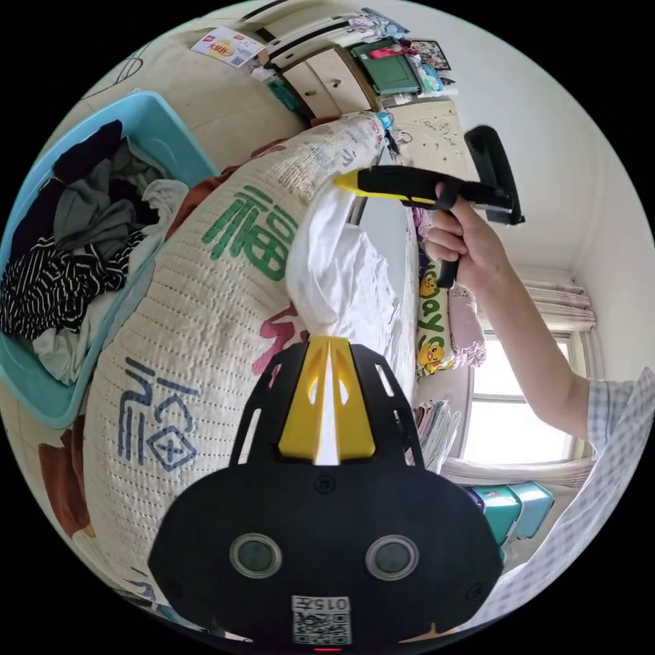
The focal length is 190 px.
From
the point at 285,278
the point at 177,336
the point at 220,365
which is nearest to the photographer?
the point at 177,336

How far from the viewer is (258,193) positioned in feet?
0.555

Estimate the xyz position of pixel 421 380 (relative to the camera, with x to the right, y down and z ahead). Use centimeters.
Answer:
(95.1, 48.0, 182.6)

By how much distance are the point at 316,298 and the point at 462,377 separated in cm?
197.5

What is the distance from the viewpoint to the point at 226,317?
0.463 ft

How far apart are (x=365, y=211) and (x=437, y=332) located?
1239mm

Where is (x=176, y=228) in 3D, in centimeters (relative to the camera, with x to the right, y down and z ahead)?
(-14.5, -9.9, 12.9)

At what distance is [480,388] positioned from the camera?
164.6 cm

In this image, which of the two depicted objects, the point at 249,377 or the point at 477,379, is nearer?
the point at 249,377

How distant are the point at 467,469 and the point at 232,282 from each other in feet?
6.393

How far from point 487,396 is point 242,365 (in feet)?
7.574

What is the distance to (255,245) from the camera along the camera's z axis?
165 millimetres

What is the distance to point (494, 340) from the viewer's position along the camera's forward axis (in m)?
1.773

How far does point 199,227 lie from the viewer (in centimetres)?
13.0

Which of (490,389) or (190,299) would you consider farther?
(490,389)

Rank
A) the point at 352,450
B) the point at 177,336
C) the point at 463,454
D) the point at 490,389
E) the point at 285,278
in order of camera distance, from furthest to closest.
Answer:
the point at 490,389 > the point at 463,454 > the point at 285,278 > the point at 177,336 > the point at 352,450

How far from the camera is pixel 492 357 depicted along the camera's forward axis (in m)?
1.720

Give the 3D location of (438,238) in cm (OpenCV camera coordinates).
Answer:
(11.4, -10.0, 16.7)

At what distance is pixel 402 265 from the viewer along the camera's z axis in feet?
2.497

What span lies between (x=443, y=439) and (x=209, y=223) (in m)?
1.072

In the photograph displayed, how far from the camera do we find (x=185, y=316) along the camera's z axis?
0.380 ft

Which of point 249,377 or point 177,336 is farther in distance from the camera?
point 249,377
